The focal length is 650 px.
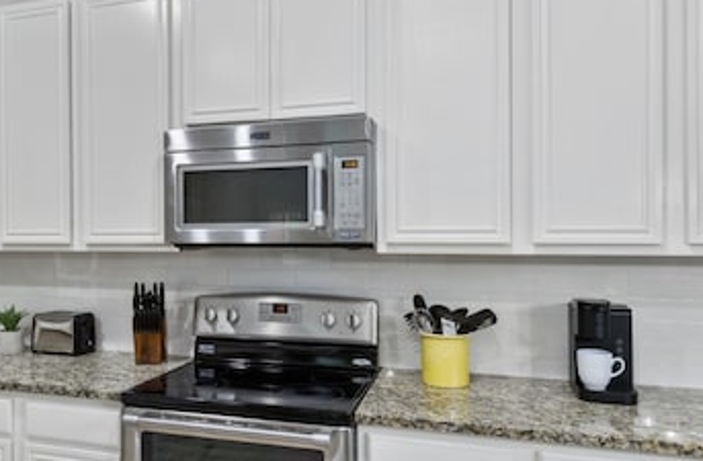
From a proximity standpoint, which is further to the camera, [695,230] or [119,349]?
[119,349]

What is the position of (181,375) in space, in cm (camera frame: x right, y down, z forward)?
(-63, 54, 229)

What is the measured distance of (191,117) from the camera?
7.84 ft

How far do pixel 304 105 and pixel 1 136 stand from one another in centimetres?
133

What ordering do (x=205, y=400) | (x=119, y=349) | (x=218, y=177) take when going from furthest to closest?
(x=119, y=349)
(x=218, y=177)
(x=205, y=400)

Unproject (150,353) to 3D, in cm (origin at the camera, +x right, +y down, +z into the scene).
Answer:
(-82, 50, 252)

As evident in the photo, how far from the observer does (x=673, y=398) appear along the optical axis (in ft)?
7.10

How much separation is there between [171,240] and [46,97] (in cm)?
85

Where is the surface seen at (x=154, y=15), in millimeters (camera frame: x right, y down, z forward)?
(-759, -824, 2430)

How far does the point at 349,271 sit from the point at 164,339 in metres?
0.81

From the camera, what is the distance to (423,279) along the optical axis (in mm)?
2533

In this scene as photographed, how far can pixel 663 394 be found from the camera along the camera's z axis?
7.28ft

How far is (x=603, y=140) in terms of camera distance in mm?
2110

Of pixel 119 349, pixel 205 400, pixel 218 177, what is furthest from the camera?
pixel 119 349

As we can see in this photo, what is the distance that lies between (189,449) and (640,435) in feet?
4.16

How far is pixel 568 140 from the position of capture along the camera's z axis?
6.98ft

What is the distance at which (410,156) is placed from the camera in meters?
2.23

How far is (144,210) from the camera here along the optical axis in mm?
2427

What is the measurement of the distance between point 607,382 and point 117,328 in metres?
1.96

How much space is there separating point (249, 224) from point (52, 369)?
3.16 feet

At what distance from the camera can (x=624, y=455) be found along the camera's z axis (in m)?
1.75

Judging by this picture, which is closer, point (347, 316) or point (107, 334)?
point (347, 316)

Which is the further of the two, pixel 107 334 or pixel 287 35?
pixel 107 334
